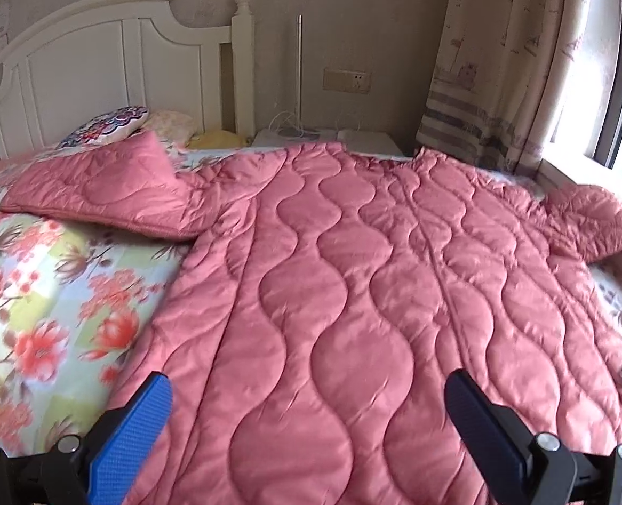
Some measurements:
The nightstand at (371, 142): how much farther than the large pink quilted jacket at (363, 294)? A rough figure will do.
Around 844 mm.
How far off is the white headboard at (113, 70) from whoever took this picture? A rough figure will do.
Around 1036 mm.
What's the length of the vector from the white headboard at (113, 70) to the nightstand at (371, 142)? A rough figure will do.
Around 1094 mm.
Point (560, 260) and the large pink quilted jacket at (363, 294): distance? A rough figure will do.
Around 332 mm.
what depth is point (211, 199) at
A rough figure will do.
Around 418 mm.
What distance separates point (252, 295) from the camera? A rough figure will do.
Around 307 mm.
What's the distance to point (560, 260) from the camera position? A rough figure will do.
Around 392 mm.
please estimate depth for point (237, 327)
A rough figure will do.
Around 276 mm.
